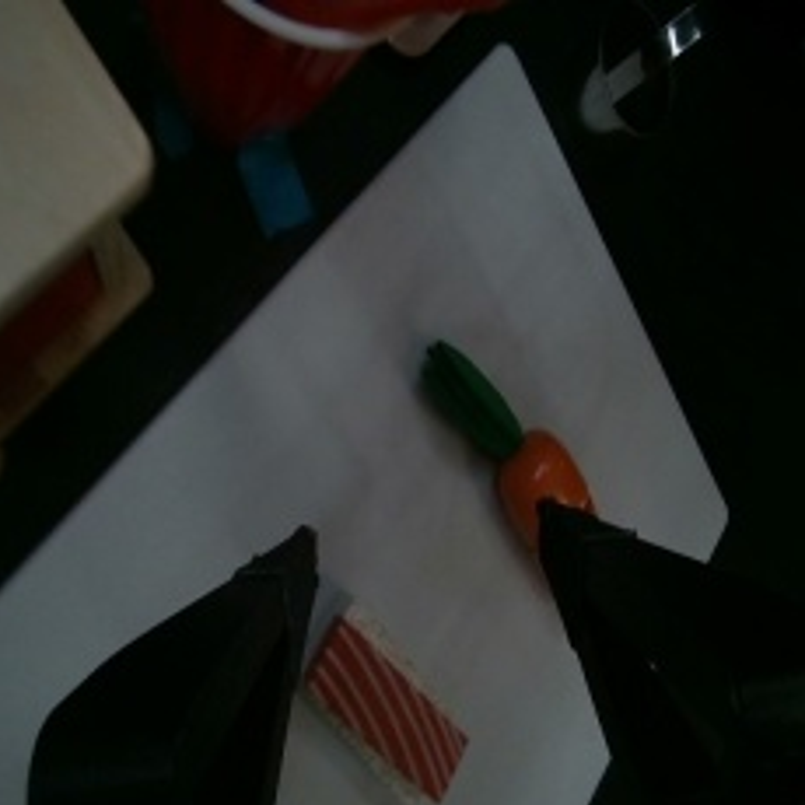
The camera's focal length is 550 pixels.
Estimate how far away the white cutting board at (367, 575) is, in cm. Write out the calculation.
Actual size ≈ 25.0 cm
Opposite edges: (175, 400), (594, 782)
Apparent size = √((594 − 175)² + (782 − 400)²) = 567 px
Depth = focal length × actual size ÷ apparent size = 550 × 25.0 ÷ 567 = 24.3 cm
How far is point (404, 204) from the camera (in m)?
0.242
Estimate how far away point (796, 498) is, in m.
0.353
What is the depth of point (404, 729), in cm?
21.1
